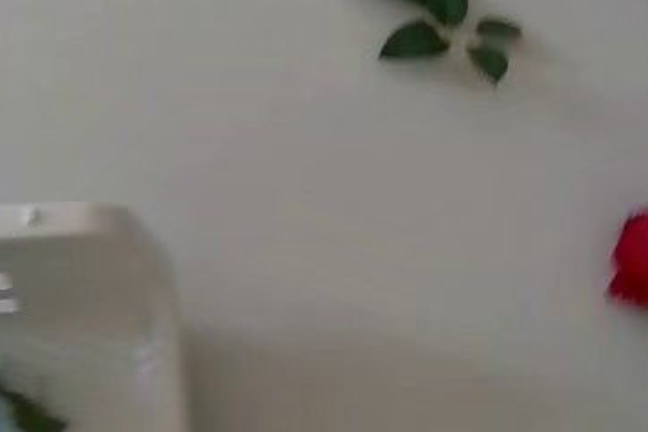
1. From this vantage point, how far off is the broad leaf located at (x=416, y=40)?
About 48.7cm from the camera.
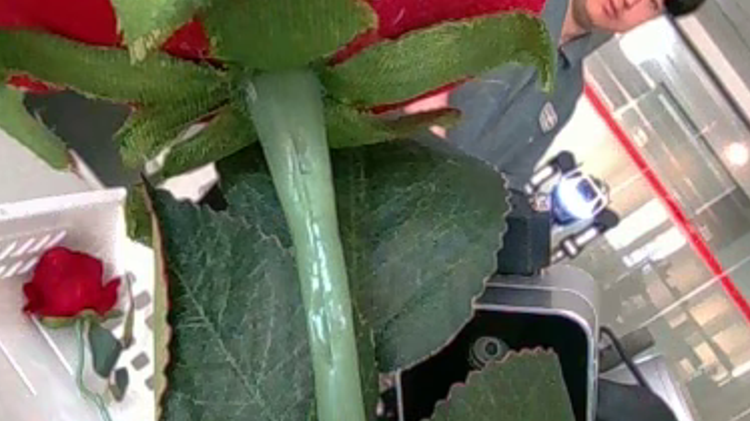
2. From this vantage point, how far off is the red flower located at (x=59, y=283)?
About 73.1cm from the camera.
